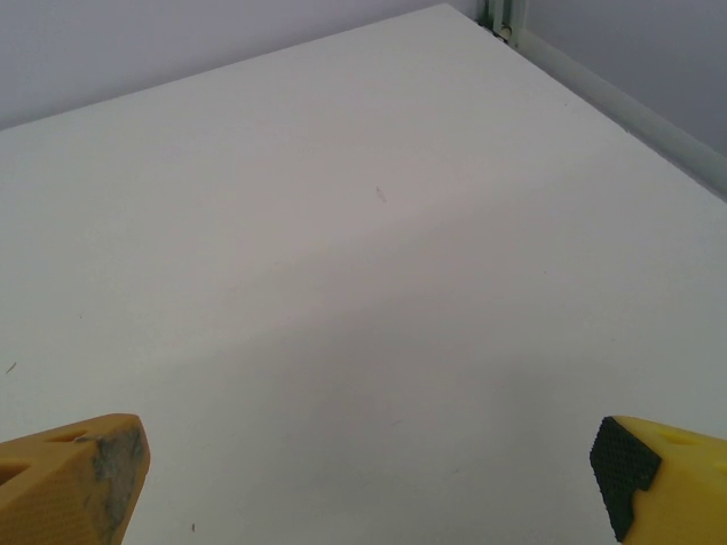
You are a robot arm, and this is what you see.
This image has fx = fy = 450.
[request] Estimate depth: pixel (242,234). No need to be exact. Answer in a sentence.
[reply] The camera sees pixel (242,234) at a depth of 0.26 m.
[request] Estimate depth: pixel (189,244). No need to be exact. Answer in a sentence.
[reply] The camera sees pixel (189,244) at a depth of 0.26 m.
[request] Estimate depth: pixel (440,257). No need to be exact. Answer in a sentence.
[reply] The camera sees pixel (440,257) at a depth of 0.22 m.
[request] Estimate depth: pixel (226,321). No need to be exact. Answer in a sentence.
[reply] The camera sees pixel (226,321) at a depth of 0.22 m.
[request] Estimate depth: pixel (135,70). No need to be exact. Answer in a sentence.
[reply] The camera sees pixel (135,70) at a depth of 0.40 m.
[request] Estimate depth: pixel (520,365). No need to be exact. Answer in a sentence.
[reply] The camera sees pixel (520,365) at a depth of 0.18 m.
